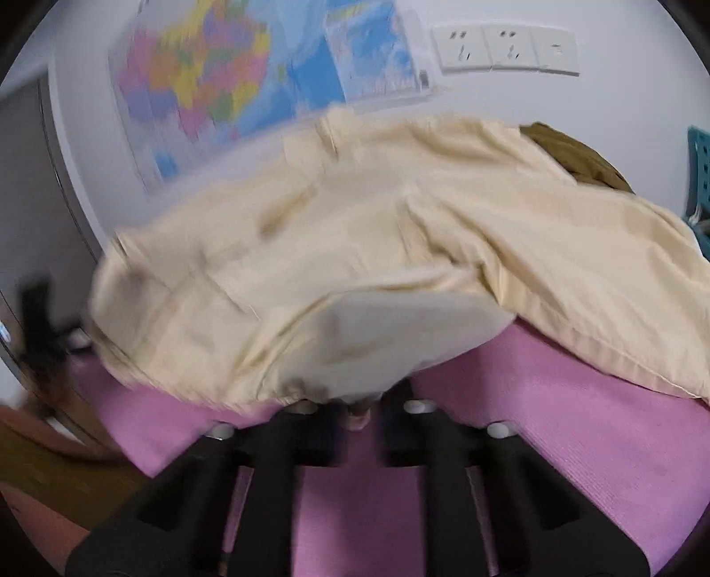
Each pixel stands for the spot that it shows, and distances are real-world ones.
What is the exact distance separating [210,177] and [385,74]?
20.39 inches

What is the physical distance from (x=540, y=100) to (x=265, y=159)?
1.914ft

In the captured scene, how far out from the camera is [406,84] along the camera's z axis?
37.6 cm

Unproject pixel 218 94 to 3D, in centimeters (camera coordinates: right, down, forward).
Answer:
(-31.9, -44.9, 45.0)

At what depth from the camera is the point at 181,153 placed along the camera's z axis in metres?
0.583

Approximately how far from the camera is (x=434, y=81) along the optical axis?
0.356 metres

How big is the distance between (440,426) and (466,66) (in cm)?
51.1

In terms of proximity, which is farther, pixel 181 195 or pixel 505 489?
pixel 181 195

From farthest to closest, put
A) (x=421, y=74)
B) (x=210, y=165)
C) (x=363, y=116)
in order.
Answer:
(x=210, y=165) > (x=363, y=116) > (x=421, y=74)

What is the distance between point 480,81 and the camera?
0.328 meters

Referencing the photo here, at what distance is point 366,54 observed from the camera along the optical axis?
1.151 feet

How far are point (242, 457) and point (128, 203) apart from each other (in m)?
1.219

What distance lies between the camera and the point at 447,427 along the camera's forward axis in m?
0.070

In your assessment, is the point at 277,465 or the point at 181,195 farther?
the point at 181,195

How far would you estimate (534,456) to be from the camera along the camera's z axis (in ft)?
0.170

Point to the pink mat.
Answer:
[554, 444]

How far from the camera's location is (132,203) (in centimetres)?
78.1

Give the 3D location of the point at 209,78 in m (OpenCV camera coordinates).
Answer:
(-0.341, -0.488, 0.422)

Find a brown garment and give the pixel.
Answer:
(577, 156)
